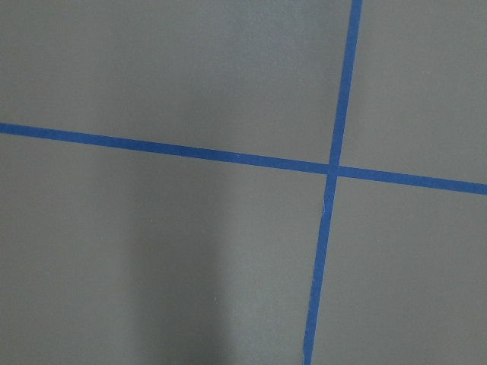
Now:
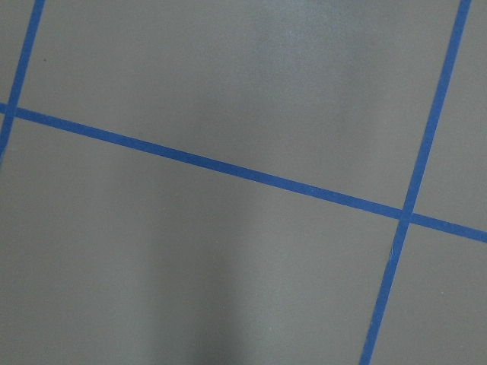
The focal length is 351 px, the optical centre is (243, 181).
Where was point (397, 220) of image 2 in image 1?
[325, 175]
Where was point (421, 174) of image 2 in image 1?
[343, 126]
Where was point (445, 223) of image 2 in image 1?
[372, 172]
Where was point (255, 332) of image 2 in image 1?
[201, 304]
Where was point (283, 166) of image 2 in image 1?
[206, 137]
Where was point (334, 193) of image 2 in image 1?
[259, 157]
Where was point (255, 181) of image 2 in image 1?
[180, 155]
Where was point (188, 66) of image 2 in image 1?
[97, 50]
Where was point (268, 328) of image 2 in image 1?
[214, 299]
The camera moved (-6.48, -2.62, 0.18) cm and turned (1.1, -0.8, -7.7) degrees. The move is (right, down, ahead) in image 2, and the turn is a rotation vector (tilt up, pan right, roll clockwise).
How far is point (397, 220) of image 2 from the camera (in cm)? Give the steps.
Match in image 1: (325, 175)
Lens distortion: small
Corrected for the turn = (325, 175) rotated by (-1.1, 0.8, 7.7) degrees = (330, 193)
Disparity in x = 330 - 397 = -67 px
Pixels from centre = 330 - 243 = 87 px
Depth = (focal length * move right - pixels from centre * move ahead) / disparity = (351 * (-6.48) - 87 * 0.18) / (-67) = (-2274.48 - 15.66) / (-67) = -2290.14 / (-67) = 34.2 cm
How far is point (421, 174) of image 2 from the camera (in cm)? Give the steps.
Match in image 1: (343, 126)
Lens distortion: small
Corrected for the turn = (343, 126) rotated by (-1.1, 0.8, 7.7) degrees = (354, 147)
Disparity in x = 354 - 421 = -67 px
Pixels from centre = 354 - 243 = 111 px
Depth = (focal length * move right - pixels from centre * move ahead) / disparity = (351 * (-6.48) - 111 * 0.18) / (-67) = (-2274.48 - 19.98) / (-67) = -2294.46 / (-67) = 34.2 cm
